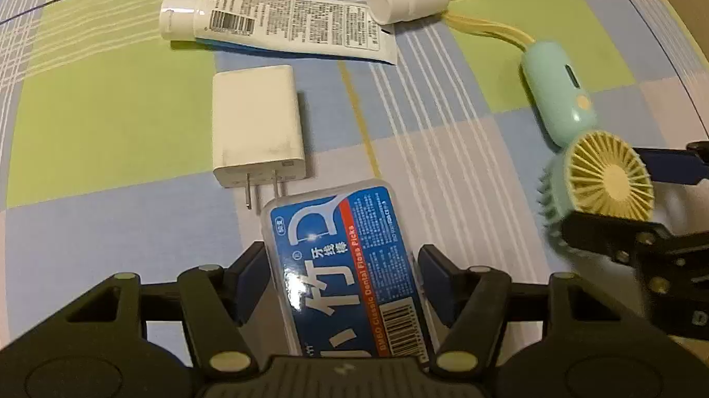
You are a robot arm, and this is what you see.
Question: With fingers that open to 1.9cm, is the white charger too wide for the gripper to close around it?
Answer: yes

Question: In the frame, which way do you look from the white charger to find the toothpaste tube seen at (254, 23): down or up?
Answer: up

